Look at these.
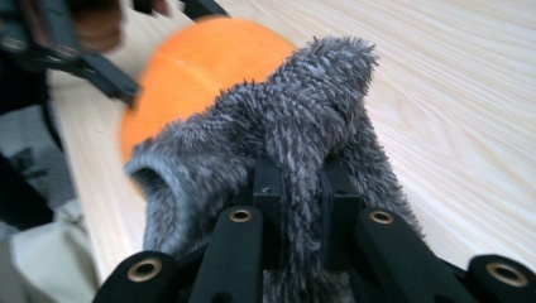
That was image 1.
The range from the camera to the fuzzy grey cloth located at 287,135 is eighty-four millimetres.
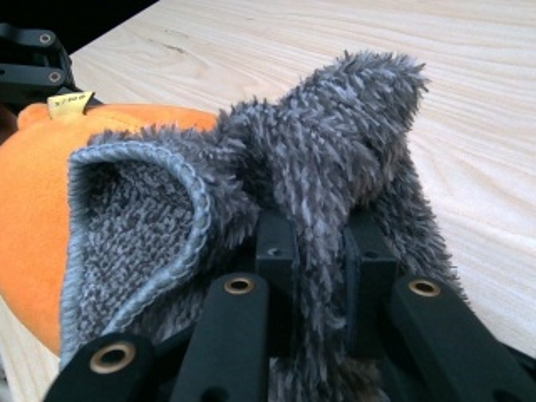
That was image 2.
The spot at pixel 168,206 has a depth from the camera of eighty-eight millimetres.
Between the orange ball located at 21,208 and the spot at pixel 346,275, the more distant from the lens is the orange ball located at 21,208.
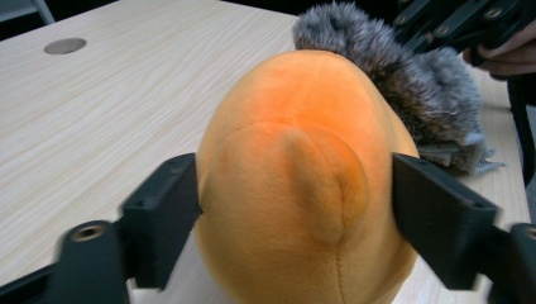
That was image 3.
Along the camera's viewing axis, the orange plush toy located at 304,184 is eighty-one millimetres out.
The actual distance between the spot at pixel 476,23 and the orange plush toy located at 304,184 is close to one hundred forty-four millimetres.
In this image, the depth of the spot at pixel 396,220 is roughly ninety-one millimetres.
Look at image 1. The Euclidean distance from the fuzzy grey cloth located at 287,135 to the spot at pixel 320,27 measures two hundred fifty-seven millimetres.
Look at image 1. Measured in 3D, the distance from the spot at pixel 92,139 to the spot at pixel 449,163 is two hundred eighty-eight millimetres.
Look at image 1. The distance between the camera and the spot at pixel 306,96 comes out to eighty-five millimetres.
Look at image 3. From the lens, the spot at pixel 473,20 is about one hundred forty-six millimetres away.
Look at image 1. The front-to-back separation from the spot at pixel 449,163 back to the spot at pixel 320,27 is one hundred eighteen millimetres.
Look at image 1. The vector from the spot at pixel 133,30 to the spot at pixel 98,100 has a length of one hundred thirty millimetres.
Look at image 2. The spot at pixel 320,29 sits three hundred forty-six millimetres from the camera.
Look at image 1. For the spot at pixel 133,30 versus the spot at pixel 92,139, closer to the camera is the spot at pixel 92,139.
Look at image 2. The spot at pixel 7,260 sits one hundred twenty-five millimetres from the camera.
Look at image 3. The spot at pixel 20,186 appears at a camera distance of one hundred ninety-eight millimetres.
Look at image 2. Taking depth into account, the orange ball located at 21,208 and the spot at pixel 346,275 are ninety-four millimetres apart.
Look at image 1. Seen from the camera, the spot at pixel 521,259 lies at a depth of one hundred forty-three millimetres.
